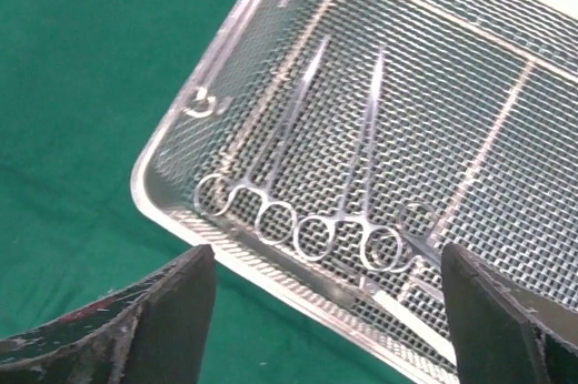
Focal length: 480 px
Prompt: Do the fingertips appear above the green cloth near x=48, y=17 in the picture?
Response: no

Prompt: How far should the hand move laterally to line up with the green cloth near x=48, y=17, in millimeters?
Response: 230 left

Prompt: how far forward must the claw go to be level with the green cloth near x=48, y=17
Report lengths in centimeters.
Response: 27.0

